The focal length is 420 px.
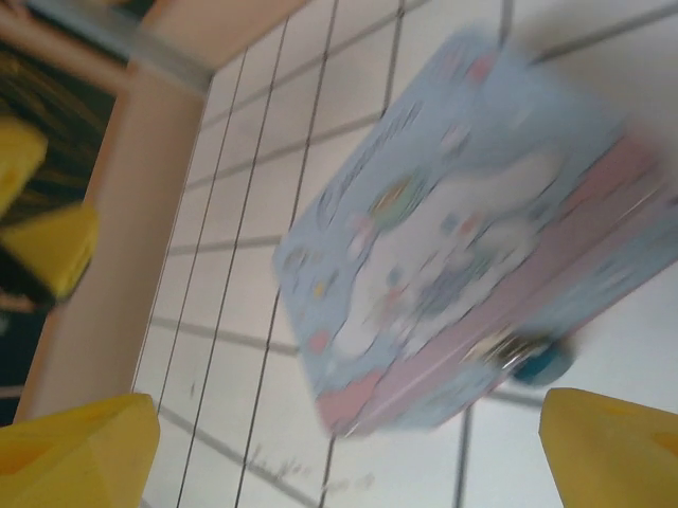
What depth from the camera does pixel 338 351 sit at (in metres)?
0.204

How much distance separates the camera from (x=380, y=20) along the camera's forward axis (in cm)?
38.1

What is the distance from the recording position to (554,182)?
0.148m

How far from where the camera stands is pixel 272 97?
49.8cm

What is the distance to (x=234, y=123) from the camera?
1.838 ft

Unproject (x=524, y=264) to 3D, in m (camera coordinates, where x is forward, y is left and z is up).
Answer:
(0.149, -0.067, -0.002)

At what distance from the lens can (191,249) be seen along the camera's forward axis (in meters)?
0.554

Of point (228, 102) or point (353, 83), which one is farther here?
point (228, 102)

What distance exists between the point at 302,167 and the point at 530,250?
295 mm

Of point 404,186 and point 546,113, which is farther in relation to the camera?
point 404,186

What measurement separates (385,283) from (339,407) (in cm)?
6.1

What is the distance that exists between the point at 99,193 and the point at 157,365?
0.937ft

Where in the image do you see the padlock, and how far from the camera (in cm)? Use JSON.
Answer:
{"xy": [539, 363], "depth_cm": 18.9}

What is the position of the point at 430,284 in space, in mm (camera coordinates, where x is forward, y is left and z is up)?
(176, -39, -11)

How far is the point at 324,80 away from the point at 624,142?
1.112 ft

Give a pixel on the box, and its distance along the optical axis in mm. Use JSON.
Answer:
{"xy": [456, 234], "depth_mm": 173}

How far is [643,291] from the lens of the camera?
0.603ft

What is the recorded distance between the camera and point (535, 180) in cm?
15.4

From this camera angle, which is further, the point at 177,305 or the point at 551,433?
the point at 177,305
